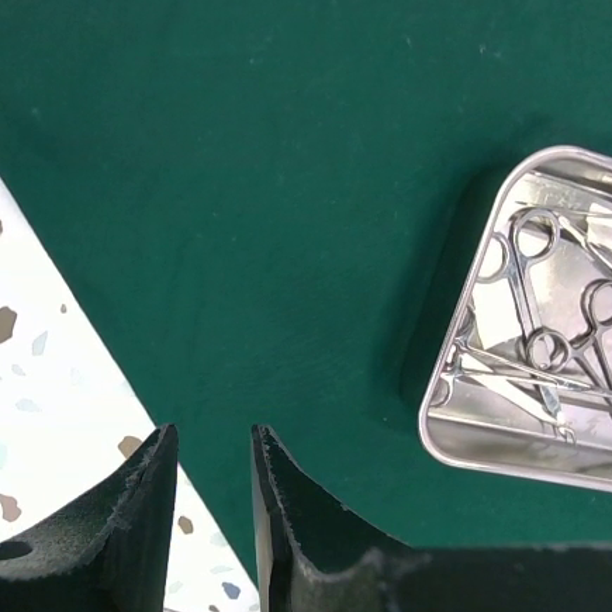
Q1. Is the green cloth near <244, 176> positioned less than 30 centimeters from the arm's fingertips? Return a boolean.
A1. true

